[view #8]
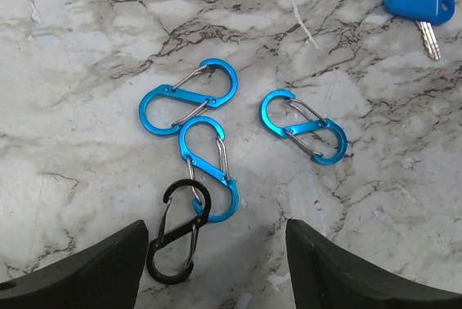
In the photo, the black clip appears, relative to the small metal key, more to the left.
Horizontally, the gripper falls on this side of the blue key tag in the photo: left
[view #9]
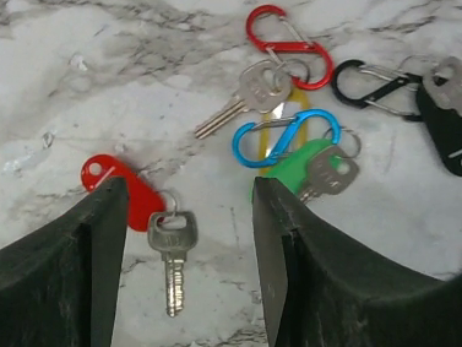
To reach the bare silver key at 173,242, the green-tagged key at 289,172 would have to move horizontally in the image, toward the left.
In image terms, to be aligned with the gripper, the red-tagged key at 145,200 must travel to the right.
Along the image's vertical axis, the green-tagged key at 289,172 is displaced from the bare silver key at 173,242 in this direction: up.
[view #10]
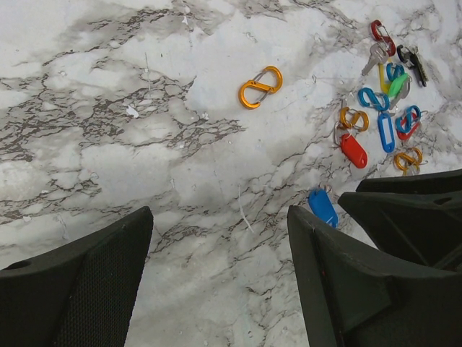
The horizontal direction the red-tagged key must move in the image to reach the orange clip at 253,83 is left.
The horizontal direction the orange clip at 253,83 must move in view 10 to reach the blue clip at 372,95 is right.
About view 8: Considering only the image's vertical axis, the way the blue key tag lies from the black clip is up.
